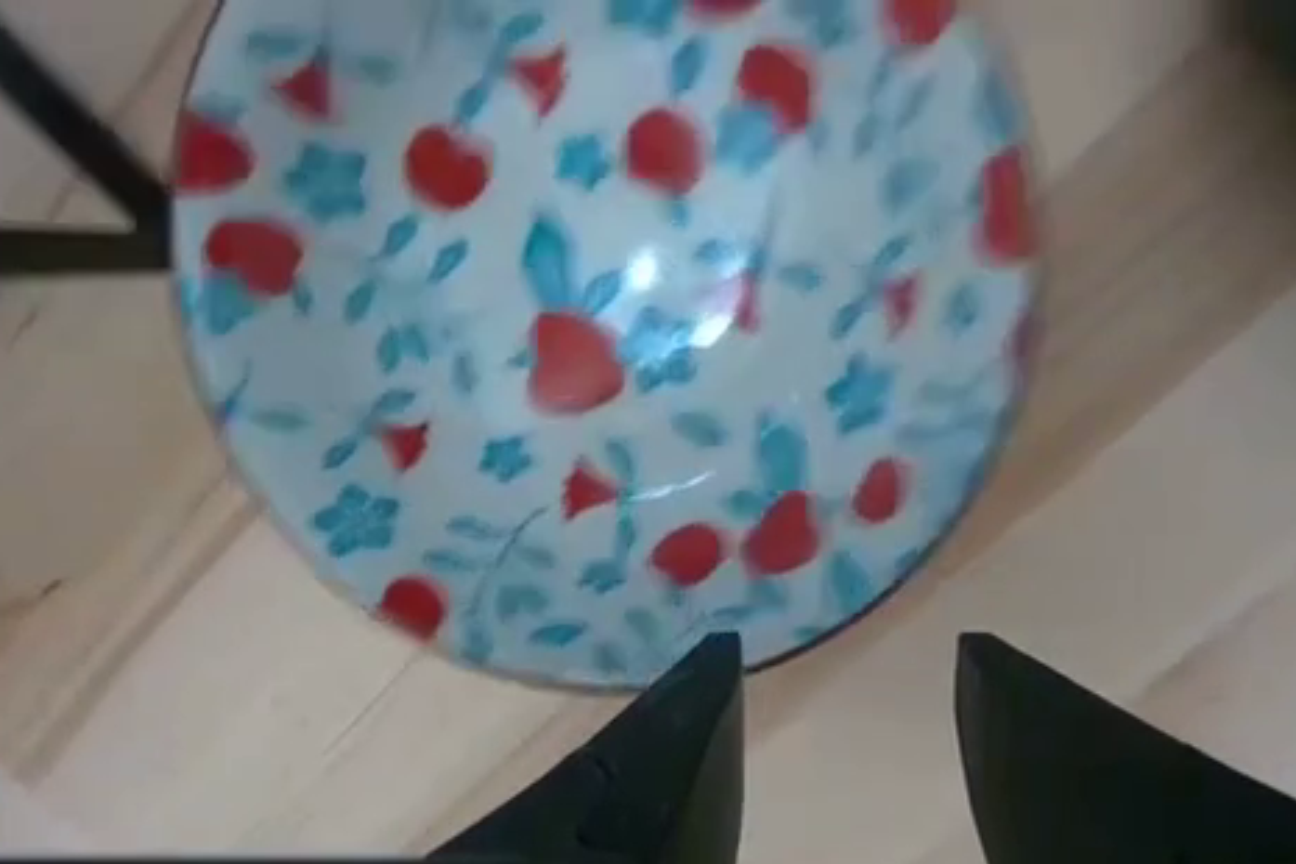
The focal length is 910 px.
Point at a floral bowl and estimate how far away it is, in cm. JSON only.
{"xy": [600, 316], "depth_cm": 16.6}
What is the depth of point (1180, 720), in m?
0.188
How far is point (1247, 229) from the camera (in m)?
0.162
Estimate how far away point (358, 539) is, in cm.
13.9
